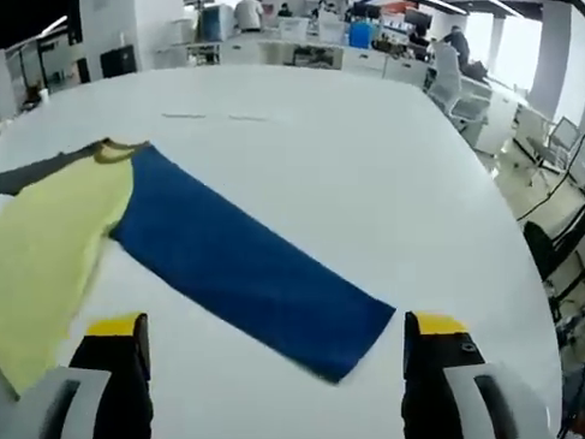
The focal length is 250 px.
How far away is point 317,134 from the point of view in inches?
17.63

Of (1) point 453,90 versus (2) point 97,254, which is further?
(1) point 453,90

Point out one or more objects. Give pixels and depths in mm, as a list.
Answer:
- white bench [377, 193]: 330 mm

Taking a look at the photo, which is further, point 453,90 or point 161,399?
point 453,90

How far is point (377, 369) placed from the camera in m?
0.170

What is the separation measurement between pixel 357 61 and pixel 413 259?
2209 mm

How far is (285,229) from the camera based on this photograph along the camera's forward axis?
0.277 m

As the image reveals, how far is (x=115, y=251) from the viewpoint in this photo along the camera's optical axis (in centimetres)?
23.6

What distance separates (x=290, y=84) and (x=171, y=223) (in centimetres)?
60.8

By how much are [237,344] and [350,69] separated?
233.1 centimetres

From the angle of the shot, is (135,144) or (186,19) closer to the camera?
(135,144)

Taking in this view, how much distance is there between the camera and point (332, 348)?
18.4 centimetres

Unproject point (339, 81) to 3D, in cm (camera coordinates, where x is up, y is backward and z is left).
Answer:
(46.6, -76.5, -16.6)

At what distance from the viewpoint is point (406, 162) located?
392mm

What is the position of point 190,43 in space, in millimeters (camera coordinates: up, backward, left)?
(1764, -1965, 1009)

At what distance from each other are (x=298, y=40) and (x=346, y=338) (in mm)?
2431

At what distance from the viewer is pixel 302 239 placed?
26.7 centimetres

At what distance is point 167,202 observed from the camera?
0.969 feet
